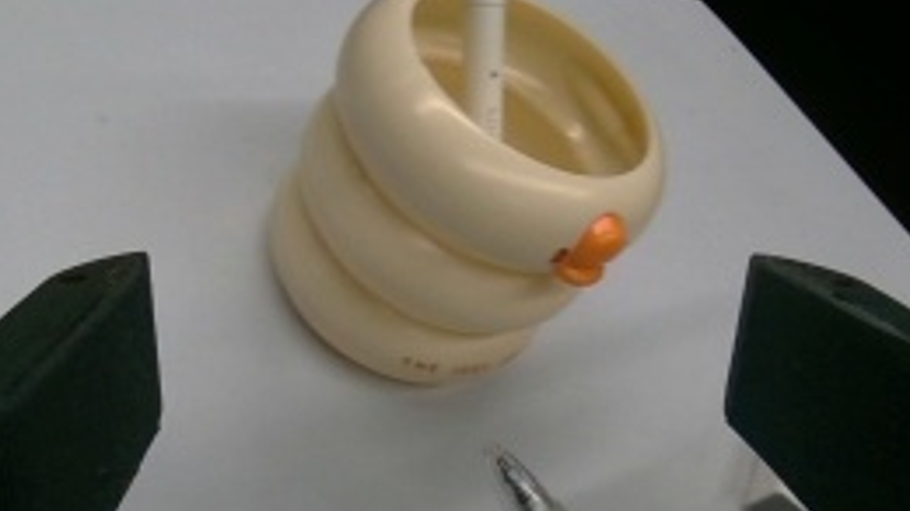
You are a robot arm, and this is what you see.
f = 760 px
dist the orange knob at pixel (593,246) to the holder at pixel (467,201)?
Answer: approximately 36 millimeters
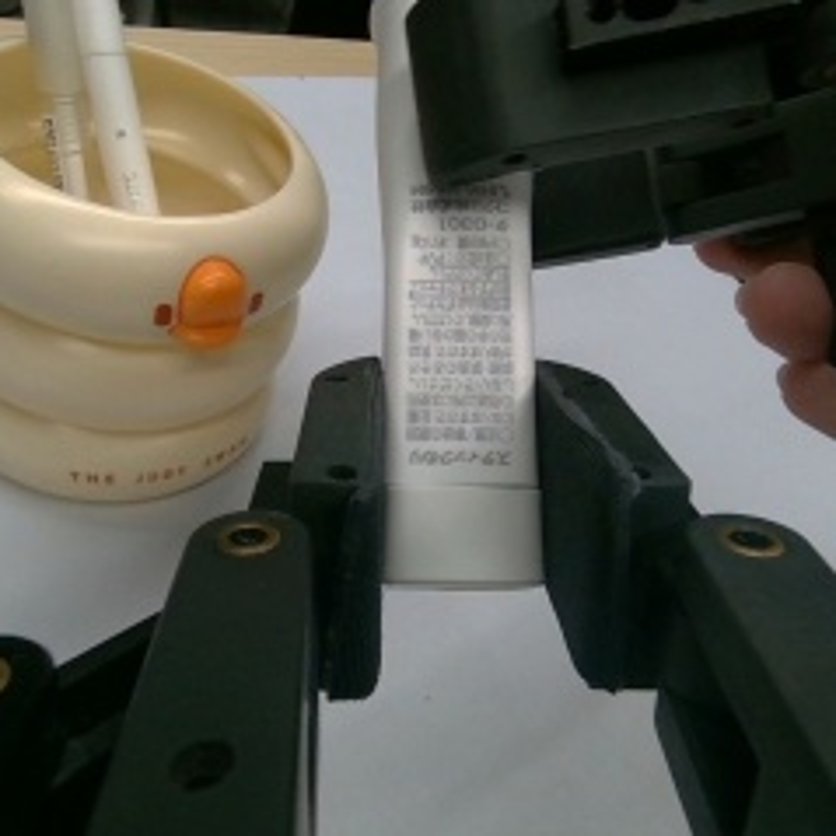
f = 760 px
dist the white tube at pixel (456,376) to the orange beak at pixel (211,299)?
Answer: approximately 90 millimeters
